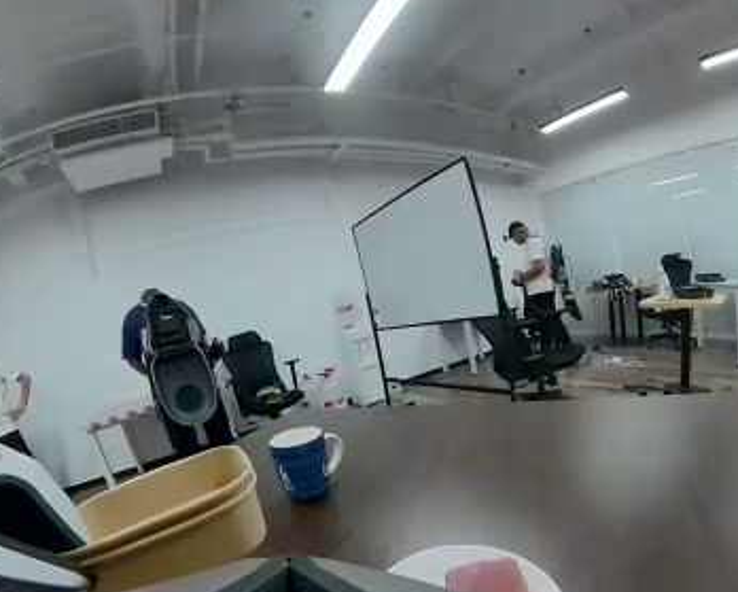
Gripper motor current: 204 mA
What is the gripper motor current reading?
The gripper motor current is 204 mA.

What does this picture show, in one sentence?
It shows a view across a dark table with a mug and containers into an office-like room where people stand near a whiteboard and desks.

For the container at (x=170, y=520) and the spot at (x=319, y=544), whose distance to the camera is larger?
the spot at (x=319, y=544)

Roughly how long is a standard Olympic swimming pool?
50 metres

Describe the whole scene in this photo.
A dark tabletop in the foreground holds a mug, tan tub-like containers and a white plate with a pinkish-red item on it. Behind it is a white-walled room with a whiteboard on a stand, office chairs and desks. A few people are standing around the room, and two of them are wearing gear on their backs.

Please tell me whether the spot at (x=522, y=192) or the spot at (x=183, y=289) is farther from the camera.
the spot at (x=522, y=192)

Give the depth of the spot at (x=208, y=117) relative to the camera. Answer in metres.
2.85 meters

